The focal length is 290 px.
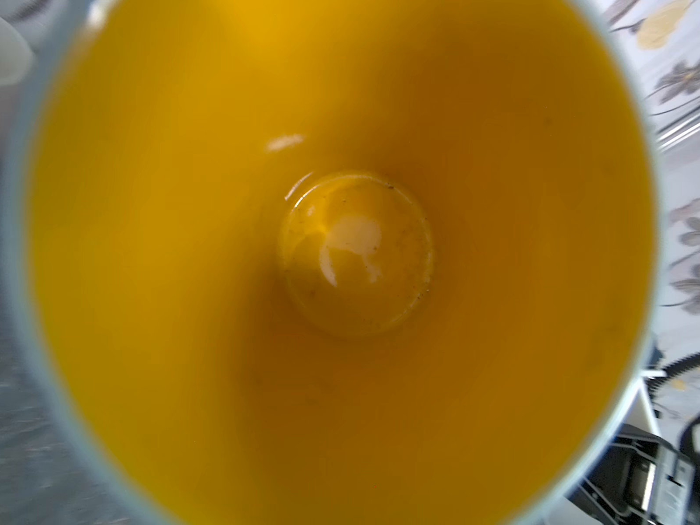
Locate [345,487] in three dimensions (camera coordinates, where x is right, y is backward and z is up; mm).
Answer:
(-1, -64, -45)

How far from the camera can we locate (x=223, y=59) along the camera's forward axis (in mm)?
57

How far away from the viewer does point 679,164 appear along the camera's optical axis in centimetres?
55.1

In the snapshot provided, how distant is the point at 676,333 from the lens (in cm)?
52.4

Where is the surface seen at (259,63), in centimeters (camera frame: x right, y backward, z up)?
(-1.7, -6.0, 3.7)

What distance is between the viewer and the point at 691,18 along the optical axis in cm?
41.1

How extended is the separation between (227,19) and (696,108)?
90.8cm

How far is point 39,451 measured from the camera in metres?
0.226

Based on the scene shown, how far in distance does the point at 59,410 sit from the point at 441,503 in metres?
0.064

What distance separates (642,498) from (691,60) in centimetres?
72.2

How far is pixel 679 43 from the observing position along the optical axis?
441 millimetres

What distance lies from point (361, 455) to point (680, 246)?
0.826 metres

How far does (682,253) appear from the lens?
53.2 centimetres

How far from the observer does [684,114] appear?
53.5 centimetres

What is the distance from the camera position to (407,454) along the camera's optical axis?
0.220ft

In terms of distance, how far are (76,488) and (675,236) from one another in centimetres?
94.7

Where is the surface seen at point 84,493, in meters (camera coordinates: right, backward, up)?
(-0.184, -0.229, -0.151)
